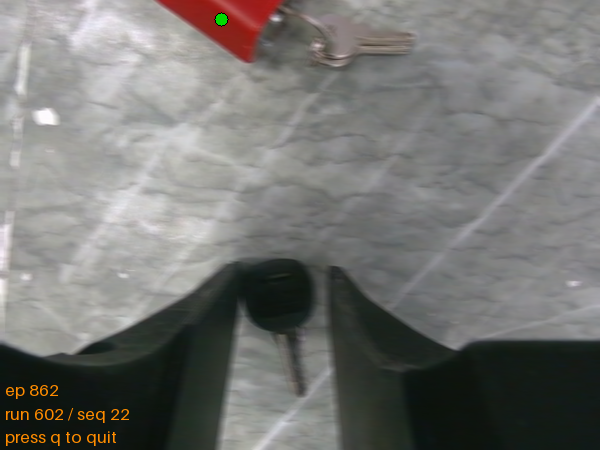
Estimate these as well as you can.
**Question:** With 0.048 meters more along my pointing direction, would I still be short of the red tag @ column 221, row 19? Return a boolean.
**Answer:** false

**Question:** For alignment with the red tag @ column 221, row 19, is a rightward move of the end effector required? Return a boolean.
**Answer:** false

